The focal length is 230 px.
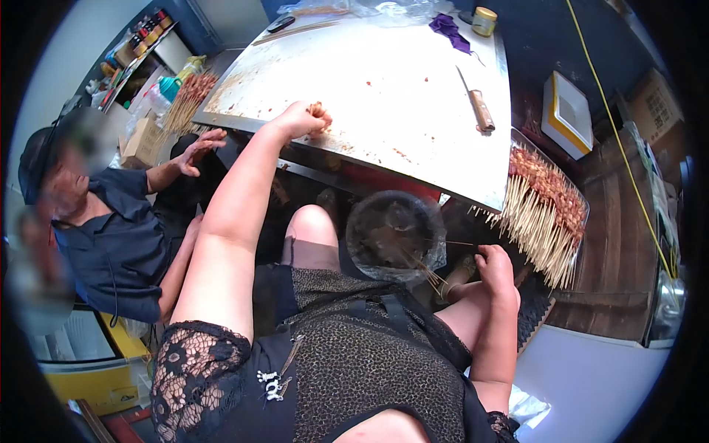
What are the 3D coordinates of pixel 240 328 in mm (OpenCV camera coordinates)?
(-114, 118, 194)

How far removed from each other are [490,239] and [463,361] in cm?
64.8

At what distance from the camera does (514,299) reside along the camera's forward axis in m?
0.33

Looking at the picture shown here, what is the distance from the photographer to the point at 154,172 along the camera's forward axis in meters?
0.50

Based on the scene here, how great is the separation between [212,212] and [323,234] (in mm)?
253

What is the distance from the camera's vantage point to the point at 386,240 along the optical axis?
71.9 cm

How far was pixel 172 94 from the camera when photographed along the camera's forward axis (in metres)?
1.09

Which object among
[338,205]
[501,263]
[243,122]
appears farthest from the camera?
[338,205]

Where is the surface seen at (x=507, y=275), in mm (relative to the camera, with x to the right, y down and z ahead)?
(312, 121, 363)

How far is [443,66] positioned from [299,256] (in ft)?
1.95

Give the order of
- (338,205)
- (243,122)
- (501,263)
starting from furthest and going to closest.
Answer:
(338,205) > (243,122) > (501,263)

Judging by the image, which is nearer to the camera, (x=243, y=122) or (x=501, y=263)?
(x=501, y=263)

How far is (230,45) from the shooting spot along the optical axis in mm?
1362

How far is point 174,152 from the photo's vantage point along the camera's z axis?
1.817ft

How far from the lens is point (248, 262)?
11.53 inches

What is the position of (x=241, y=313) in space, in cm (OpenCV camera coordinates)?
(-12.3, 11.1, 21.4)

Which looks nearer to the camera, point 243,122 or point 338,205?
point 243,122

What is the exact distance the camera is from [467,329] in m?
0.40

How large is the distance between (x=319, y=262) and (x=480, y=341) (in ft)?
1.25

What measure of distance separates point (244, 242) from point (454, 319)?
0.45 meters

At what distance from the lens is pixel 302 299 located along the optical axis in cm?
44.6

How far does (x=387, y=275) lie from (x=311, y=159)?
67.0 centimetres
